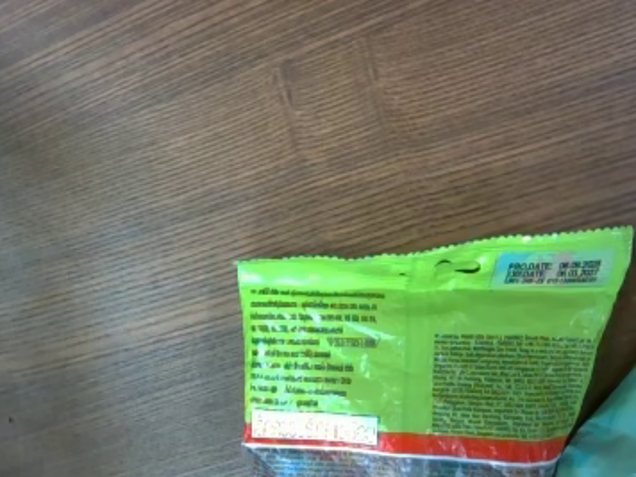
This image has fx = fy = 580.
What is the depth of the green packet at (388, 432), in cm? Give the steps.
Physical span ≈ 12.3 cm
Endpoints: (245, 434), (568, 431)
Apparent span = √((568 − 245)² + (434 − 431)²) = 323 px
Distance from the camera = focal length × physical span ÷ apparent span = 580 × 12.3 ÷ 323 = 22.1 cm
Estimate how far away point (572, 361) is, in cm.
21.4
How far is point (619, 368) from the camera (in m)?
0.238
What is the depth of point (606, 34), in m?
0.222
